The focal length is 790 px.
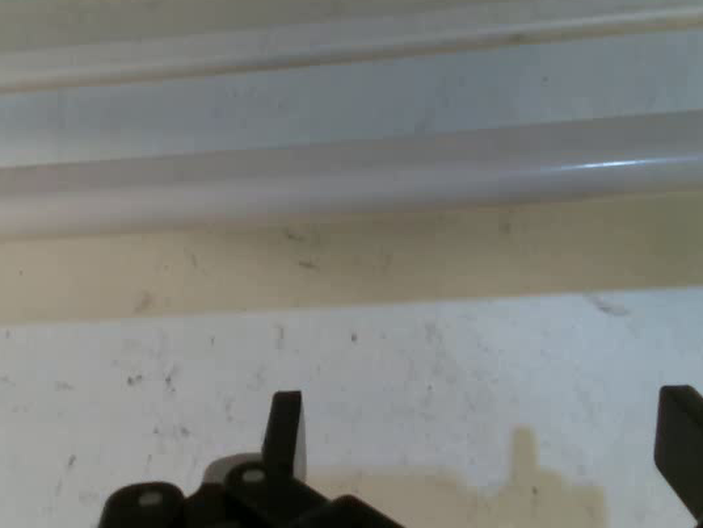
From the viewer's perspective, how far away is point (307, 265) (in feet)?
1.051

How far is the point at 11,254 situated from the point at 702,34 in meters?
0.294

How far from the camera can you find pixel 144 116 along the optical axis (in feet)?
1.112

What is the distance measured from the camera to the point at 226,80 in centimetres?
33.6

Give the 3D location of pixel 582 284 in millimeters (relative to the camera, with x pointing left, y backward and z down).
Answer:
(-88, -307, 8)

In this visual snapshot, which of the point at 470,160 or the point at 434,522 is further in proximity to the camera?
the point at 434,522

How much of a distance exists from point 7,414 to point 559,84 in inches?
10.24

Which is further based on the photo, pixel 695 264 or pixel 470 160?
pixel 695 264

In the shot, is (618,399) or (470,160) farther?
(618,399)

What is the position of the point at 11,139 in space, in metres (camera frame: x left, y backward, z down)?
(0.147, -0.344, -0.054)

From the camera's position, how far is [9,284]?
0.332 meters

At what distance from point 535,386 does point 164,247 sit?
15.9 cm

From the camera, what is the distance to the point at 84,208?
0.745 feet

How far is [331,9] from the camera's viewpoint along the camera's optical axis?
1.098 ft

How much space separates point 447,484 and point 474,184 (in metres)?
0.135

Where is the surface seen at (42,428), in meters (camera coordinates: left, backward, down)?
(0.125, -0.320, 0.067)

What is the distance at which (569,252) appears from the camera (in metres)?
0.309

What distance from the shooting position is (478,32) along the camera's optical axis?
326mm

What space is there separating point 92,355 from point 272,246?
8.6 centimetres

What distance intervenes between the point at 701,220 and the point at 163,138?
0.712ft

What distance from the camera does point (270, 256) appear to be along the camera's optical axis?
1.058 feet
